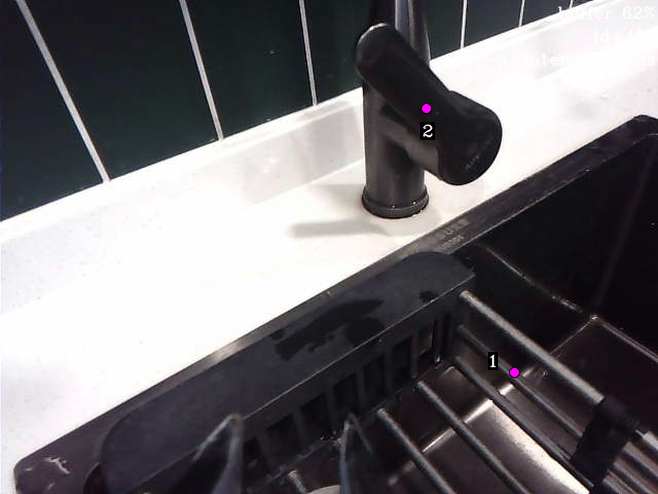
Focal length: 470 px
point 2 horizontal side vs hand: right
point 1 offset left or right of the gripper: 109 millimeters right
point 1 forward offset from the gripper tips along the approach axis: 138 millimeters
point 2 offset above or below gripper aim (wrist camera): 31 millimeters up
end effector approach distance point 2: 158 millimeters
